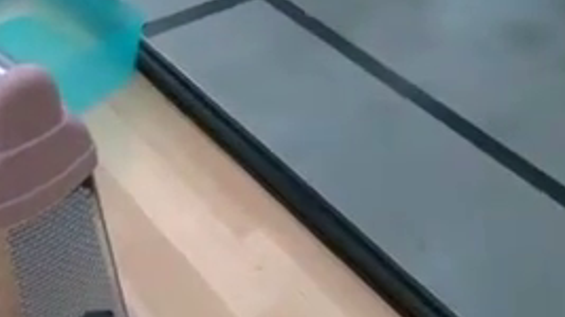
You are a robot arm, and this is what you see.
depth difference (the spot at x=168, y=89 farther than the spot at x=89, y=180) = 0.32 metres.
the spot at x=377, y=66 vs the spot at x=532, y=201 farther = The spot at x=377, y=66.
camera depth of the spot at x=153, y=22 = 2.32 metres.
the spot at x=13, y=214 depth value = 0.29 metres.
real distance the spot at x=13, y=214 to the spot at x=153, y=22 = 2.10 metres.
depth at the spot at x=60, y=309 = 0.35 metres.
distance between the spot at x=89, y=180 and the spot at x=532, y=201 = 1.78 metres.
